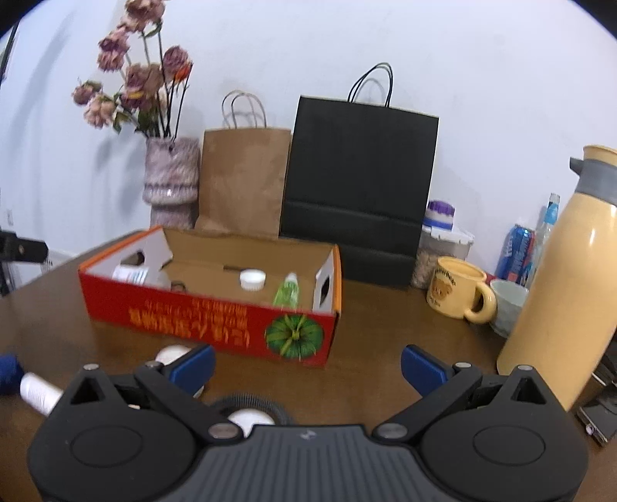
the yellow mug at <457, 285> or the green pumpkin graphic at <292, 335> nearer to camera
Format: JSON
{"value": "green pumpkin graphic"}
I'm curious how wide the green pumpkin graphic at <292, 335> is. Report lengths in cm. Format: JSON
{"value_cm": 5.6}
